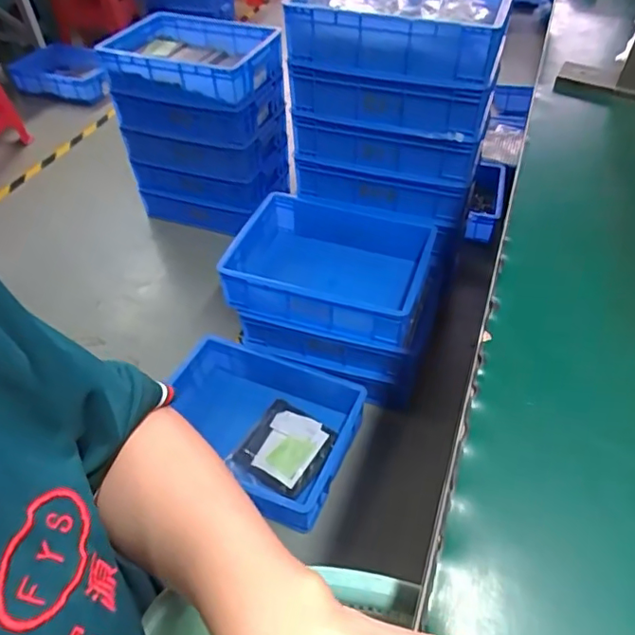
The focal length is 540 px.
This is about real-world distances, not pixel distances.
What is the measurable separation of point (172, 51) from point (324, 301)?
0.95 metres

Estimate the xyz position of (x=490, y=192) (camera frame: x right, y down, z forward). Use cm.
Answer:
(53.6, -38.6, 165.5)

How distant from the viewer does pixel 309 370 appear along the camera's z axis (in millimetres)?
1194

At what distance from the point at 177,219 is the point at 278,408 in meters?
0.82

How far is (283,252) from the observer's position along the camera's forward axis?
1.35 meters

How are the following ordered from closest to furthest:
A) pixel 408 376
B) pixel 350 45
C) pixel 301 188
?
pixel 350 45
pixel 408 376
pixel 301 188

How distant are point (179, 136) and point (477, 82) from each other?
0.85 metres

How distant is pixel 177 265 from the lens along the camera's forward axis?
5.675 ft

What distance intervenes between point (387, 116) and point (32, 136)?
61.10 inches

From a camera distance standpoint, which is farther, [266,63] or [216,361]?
[266,63]

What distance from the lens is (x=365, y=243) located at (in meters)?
1.27

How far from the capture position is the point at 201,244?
1.71 metres

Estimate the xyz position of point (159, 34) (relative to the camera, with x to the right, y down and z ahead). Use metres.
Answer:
(-0.459, -0.829, 1.619)

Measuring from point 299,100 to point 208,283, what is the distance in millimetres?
714

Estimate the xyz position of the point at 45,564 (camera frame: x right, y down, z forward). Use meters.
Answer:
(-0.096, 0.087, 0.195)

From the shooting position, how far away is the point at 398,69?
1011 mm

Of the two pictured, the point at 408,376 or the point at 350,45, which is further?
the point at 408,376

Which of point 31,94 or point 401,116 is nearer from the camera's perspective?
point 401,116

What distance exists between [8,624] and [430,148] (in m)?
1.07

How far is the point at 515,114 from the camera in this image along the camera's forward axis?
1.99 metres

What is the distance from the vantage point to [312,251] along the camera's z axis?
1.34m

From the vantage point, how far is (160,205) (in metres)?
1.71

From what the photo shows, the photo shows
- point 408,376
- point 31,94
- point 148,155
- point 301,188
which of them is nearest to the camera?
point 408,376
